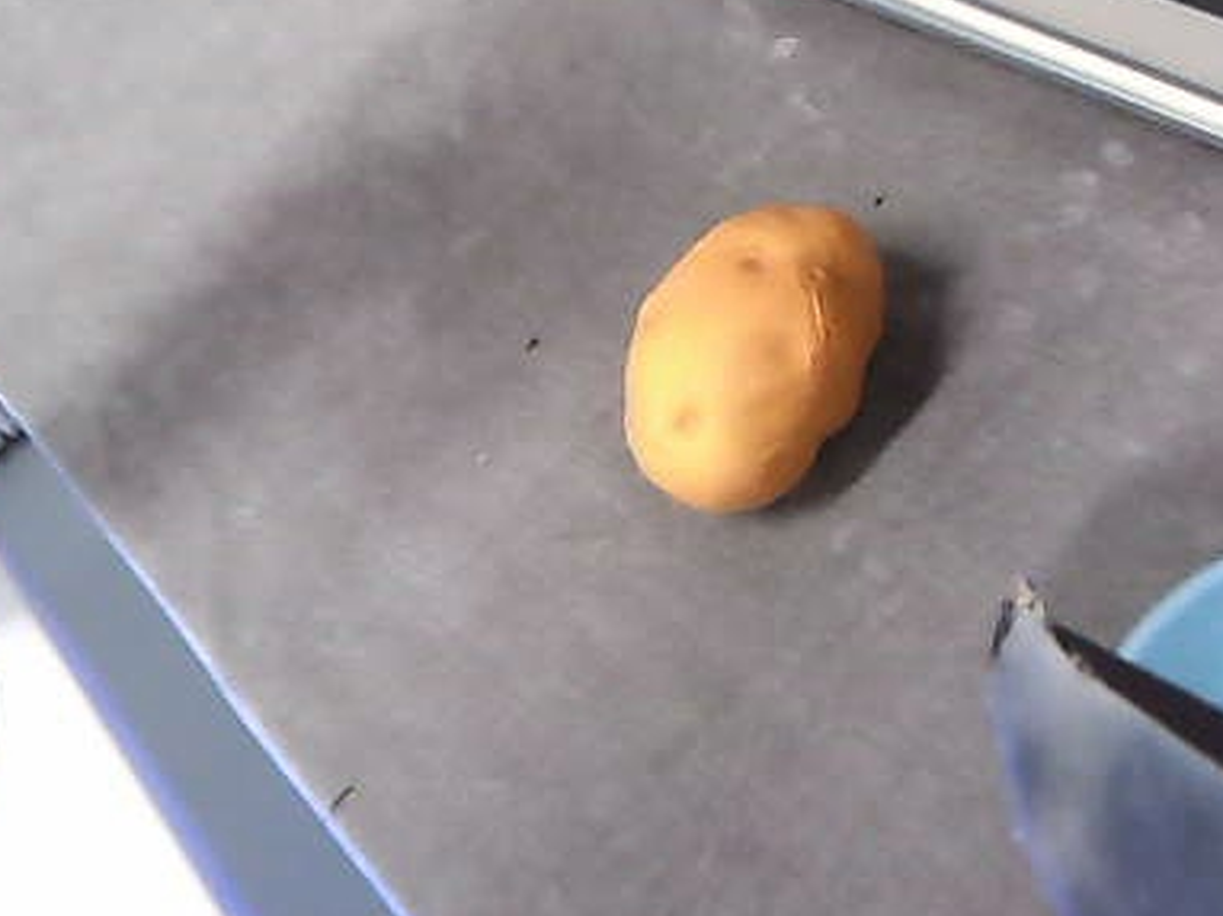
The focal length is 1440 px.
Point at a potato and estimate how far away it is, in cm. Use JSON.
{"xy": [757, 334], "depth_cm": 38.5}
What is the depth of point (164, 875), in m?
0.45
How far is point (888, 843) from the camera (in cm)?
35.8
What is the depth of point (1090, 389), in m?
0.39
